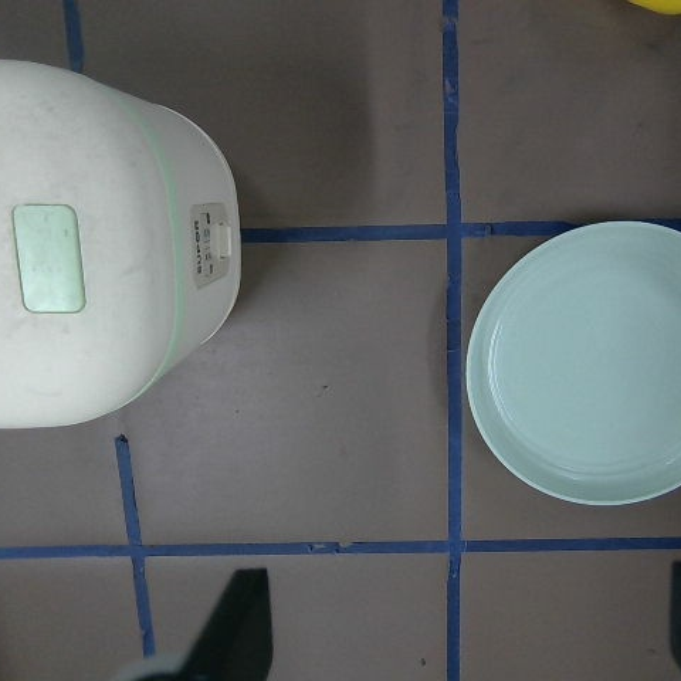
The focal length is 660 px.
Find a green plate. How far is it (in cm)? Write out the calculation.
Location: (615, 351)
Edges: (614, 223), (614, 504)
Apparent size = 504 - 223 = 281 px
Physical size ≈ 20.0 cm
Depth = focal length * physical size / apparent size = 660 * 20.0 / 281 = 47.0 cm
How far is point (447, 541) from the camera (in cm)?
50.3
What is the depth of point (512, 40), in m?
0.42
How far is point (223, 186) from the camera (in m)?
0.39
